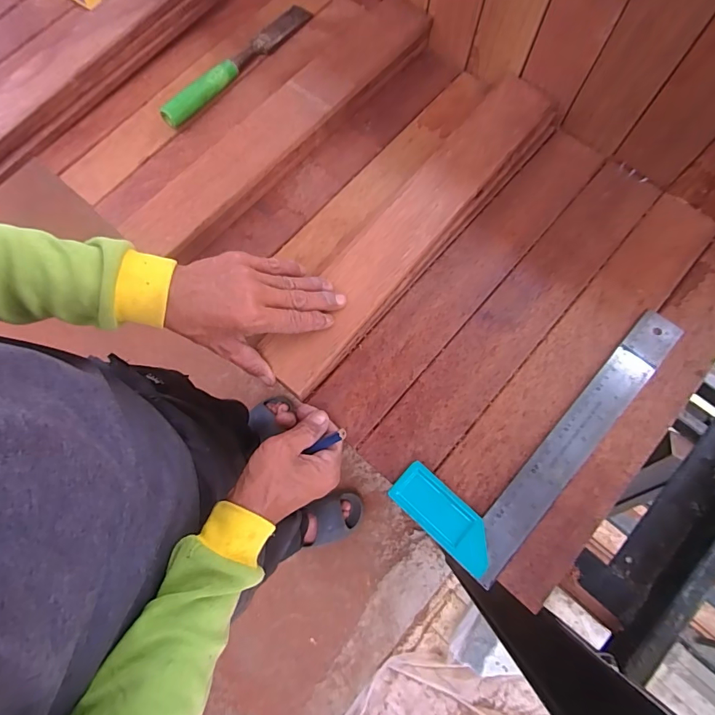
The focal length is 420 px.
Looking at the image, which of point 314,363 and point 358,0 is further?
point 358,0

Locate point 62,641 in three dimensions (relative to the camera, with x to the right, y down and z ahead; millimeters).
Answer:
(-151, 145, 217)

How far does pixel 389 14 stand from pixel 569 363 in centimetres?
45.2

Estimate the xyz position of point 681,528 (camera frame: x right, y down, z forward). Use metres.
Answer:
(0.283, 0.149, 0.371)

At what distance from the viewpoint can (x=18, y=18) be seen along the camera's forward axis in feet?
1.836

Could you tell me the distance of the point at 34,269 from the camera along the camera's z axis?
0.302m

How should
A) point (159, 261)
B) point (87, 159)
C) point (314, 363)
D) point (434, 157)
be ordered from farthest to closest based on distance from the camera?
point (87, 159)
point (434, 157)
point (314, 363)
point (159, 261)

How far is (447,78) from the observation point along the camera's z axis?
514mm

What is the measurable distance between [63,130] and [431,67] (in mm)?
449

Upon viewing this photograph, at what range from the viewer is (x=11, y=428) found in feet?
0.695

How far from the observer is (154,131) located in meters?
0.500

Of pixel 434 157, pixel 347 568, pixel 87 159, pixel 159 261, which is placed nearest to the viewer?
pixel 159 261

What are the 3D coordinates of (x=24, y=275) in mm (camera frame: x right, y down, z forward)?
(-235, -58, 300)

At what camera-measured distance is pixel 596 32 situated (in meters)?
0.402

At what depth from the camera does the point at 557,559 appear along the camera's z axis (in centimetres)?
35.6

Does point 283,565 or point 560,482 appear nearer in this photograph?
point 560,482

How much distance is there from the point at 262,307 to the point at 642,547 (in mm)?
383

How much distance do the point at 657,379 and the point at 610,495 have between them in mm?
117

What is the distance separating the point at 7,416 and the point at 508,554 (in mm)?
360

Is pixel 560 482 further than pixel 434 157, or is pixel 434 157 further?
pixel 434 157

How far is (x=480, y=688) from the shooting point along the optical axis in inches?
40.11

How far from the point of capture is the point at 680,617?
32.4 centimetres

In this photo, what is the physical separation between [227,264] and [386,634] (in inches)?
41.43
